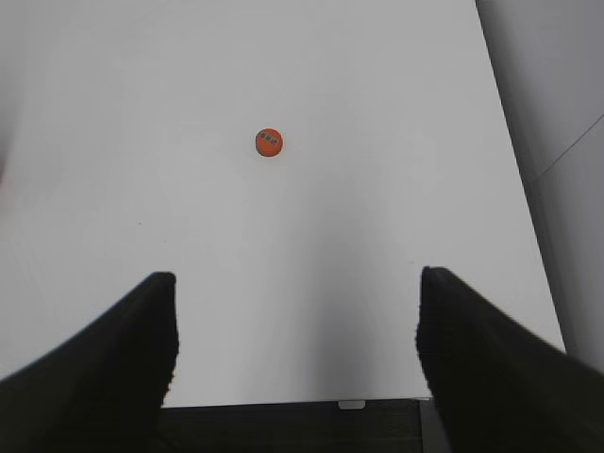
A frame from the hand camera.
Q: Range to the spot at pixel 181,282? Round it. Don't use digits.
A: Forty-four centimetres.
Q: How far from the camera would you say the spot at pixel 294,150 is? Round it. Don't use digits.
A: Fifty-one centimetres.
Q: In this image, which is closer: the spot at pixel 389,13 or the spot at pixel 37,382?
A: The spot at pixel 37,382.
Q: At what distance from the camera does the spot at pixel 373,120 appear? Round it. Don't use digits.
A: Fifty-three centimetres.
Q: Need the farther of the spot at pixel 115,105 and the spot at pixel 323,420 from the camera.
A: The spot at pixel 323,420.
